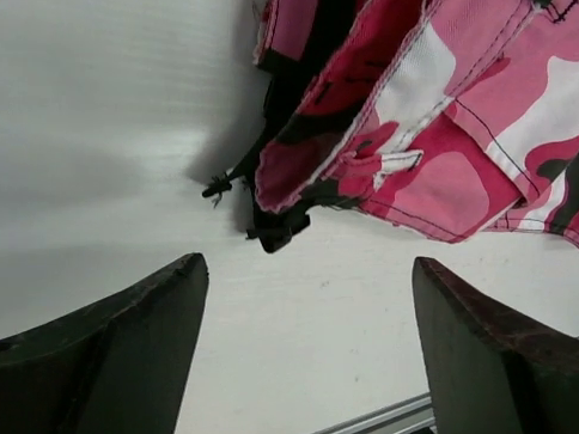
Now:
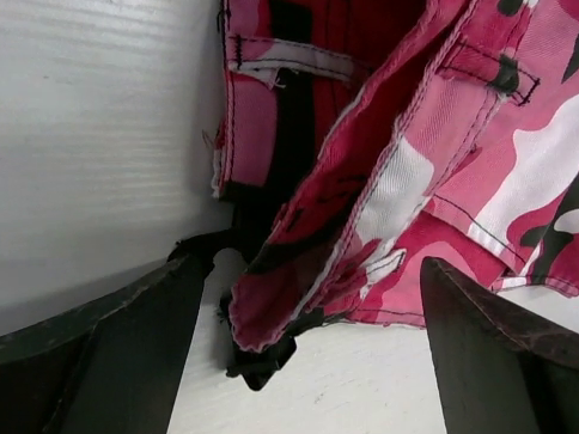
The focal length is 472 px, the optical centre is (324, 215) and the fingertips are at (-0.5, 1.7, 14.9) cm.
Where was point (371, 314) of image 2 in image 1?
[382, 209]
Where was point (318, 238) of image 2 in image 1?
[342, 119]
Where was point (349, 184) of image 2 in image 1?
[376, 70]
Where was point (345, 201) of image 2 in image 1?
[373, 85]
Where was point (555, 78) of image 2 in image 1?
out of view
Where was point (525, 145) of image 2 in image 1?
[559, 73]
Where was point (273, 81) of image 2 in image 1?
out of view
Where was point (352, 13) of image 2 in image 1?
out of view
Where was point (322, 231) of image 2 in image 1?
[346, 111]
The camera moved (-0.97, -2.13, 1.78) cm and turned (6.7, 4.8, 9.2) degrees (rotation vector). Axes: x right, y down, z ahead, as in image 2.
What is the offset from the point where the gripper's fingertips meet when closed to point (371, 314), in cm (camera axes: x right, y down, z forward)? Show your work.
In image 1: (382, 209)
Lens distortion: small
With the camera's turn undone = (382, 209) rotated by (-6.7, -4.8, -9.2) degrees = (345, 258)
Shift in y = 258 − 314 = -56 px
Pixels from centre = 258 − 215 = 43 px
Depth = (focal length × move down − pixels from centre × move ahead) ÷ shift = (472 × (-2.13) − 43 × 1.78) ÷ (-56) = (-1005.36 − 76.54) ÷ (-56) = -1081.9 ÷ (-56) = 19.3 cm
Right of the camera = (x − centre x) × depth ÷ focal length = (371 − 324) × 19.3 ÷ 472 = 1.9 cm
Down from the camera = (y − centre y) × depth ÷ focal length = (314 − 215) × 19.3 ÷ 472 = 4.0 cm
Offset = (right, down, depth) − fingertips = (1.9, 4.0, 19.3) − (-0.5, 1.7, 14.9) = (2.4, 2.3, 4.4) cm
Between the fingers? no
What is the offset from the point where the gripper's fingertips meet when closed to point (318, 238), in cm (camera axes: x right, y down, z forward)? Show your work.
In image 1: (342, 119)
Lens distortion: small
With the camera's turn undone = (342, 119) rotated by (-6.7, -4.8, -9.2) degrees = (292, 177)
Shift in y = 177 − 238 = -61 px
Pixels from centre = 177 − 215 = -38 px
Depth = (focal length × move down − pixels from centre × move ahead) ÷ shift = (472 × (-2.13) − (-38) × 1.78) ÷ (-61) = (-1005.36 − (-67.64)) ÷ (-61) = -937.72 ÷ (-61) = 15.4 cm
Right of the camera = (x − centre x) × depth ÷ focal length = (318 − 324) × 15.4 ÷ 472 = -0.2 cm
Down from the camera = (y − centre y) × depth ÷ focal length = (238 − 215) × 15.4 ÷ 472 = 0.8 cm
Offset = (right, down, depth) − fingertips = (-0.2, 0.8, 15.4) − (-0.5, 1.7, 14.9) = (0.3, -0.9, 0.5) cm
Between the fingers? maybe
